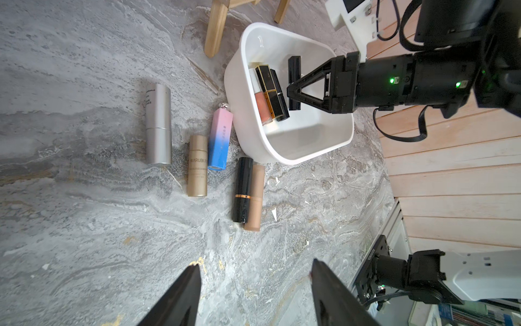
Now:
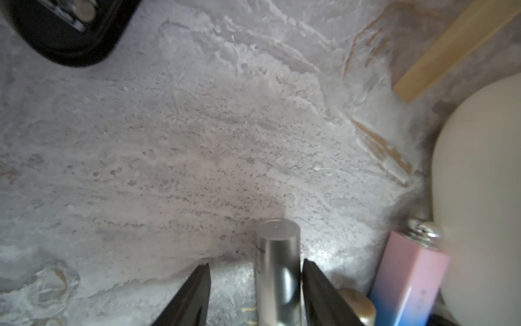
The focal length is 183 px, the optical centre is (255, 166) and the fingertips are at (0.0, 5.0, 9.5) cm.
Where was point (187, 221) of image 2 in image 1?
[90, 81]
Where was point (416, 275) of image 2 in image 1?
[220, 119]
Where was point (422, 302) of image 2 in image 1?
[225, 131]
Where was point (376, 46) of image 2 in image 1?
[194, 33]
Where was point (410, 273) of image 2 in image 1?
[218, 119]
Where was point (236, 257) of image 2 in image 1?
[126, 110]
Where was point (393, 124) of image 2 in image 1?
[207, 66]
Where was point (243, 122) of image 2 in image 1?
[129, 40]
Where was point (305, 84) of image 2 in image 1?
[163, 35]
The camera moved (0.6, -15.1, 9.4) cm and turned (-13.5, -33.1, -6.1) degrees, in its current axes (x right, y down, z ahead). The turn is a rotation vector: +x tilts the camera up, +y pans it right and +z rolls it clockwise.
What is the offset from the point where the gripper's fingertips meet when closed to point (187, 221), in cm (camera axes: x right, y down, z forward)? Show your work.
In image 1: (90, 81)
Lens distortion: small
Without the rotation = (90, 81) rotated by (13.5, 33.1, 6.1) degrees = (226, 43)
Shift in y = 43 - 221 = -178 px
Pixels from centre = 43 - 166 = -123 px
Depth = (focal length * move down - pixels from centre * move ahead) / shift = (183 * (-15.1) - (-123) * 9.4) / (-178) = (-2763.3 - (-1156.2)) / (-178) = -1607.1 / (-178) = 9.0 cm
Right of the camera ~ -3.4 cm
Down from the camera ~ 2.5 cm
Offset = (right, down, depth) - fingertips = (-3.4, 2.5, 9.0) - (0.0, 5.0, 9.5) = (-3.4, -2.5, -0.5) cm
Between the fingers? no
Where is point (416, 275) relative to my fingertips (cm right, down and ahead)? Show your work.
In image 1: (220, 119)
Lens distortion: small
Without the rotation = (220, 119) rotated by (13.5, 33.1, 6.1) degrees = (342, 65)
Shift in y = 65 - 275 = -210 px
Pixels from centre = 65 - 166 = -101 px
Depth = (focal length * move down - pixels from centre * move ahead) / shift = (183 * (-15.1) - (-101) * 9.4) / (-210) = (-2763.3 - (-949.4)) / (-210) = -1813.9 / (-210) = 8.6 cm
Right of the camera ~ 7.6 cm
Down from the camera ~ 4.8 cm
Offset = (right, down, depth) - fingertips = (7.6, 4.8, 8.6) - (0.0, 5.0, 9.5) = (7.6, -0.2, -0.9) cm
Between the fingers? no
